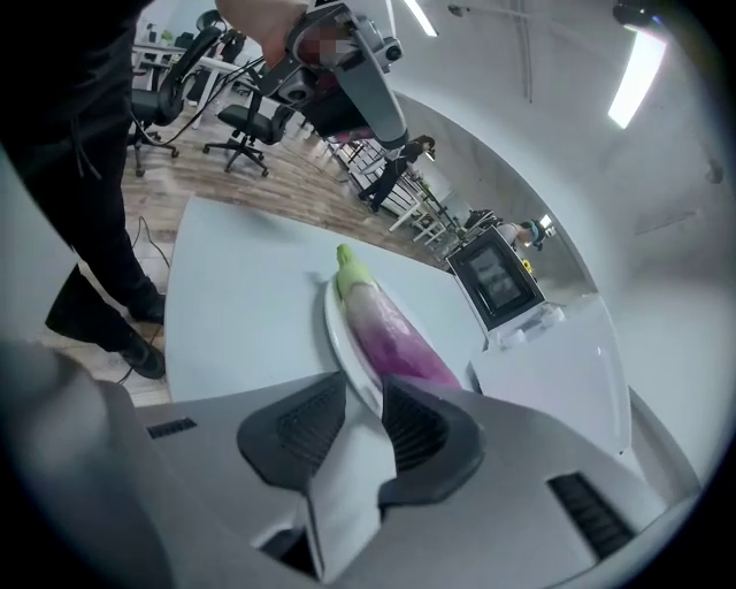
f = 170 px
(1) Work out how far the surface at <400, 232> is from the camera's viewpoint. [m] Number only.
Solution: 3.403
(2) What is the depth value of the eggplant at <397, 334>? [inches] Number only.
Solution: 5.0
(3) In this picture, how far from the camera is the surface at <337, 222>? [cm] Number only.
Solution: 185.2
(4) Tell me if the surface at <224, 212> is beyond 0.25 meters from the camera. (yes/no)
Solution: no
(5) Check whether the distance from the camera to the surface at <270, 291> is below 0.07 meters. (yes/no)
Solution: no
